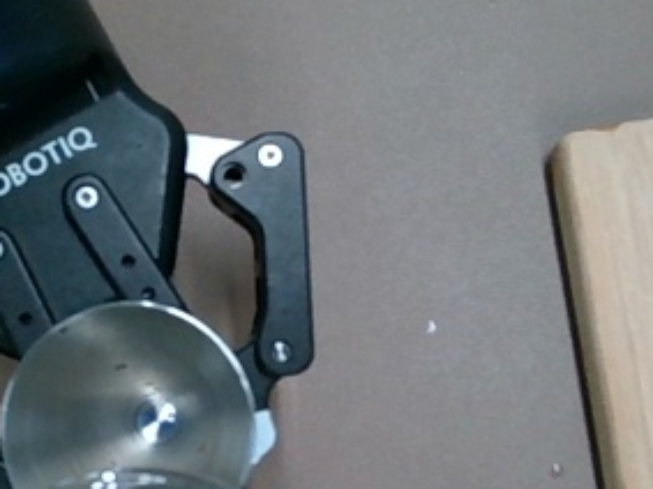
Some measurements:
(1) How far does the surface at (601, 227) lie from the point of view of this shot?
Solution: 28.1 centimeters
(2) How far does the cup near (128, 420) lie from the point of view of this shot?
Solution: 15.7 centimeters
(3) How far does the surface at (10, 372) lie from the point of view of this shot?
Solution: 28.8 centimeters
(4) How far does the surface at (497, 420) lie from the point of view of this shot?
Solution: 28.5 centimeters
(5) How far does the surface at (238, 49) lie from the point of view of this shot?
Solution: 31.2 centimeters
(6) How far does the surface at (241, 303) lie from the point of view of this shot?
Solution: 29.3 centimeters
